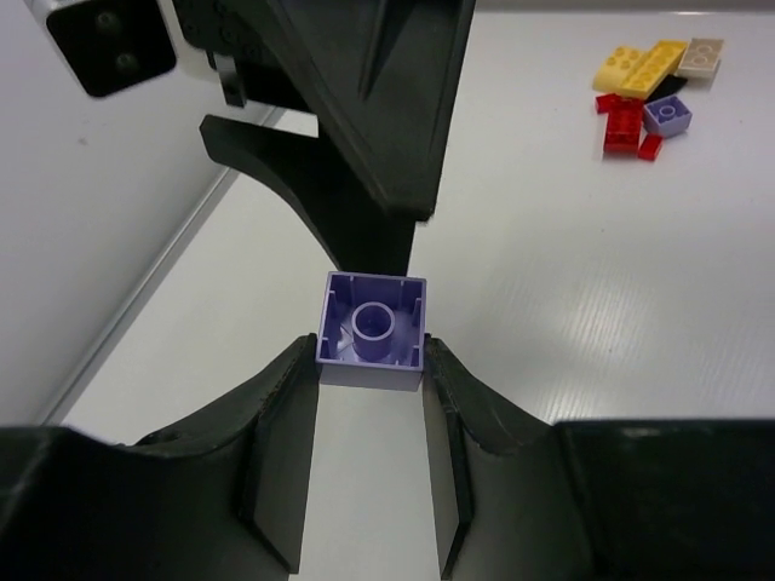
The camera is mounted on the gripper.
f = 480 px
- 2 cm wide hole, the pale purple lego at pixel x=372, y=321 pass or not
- no
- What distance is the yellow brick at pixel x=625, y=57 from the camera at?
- 0.506 m
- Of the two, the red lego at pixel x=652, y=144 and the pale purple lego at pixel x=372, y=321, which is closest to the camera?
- the pale purple lego
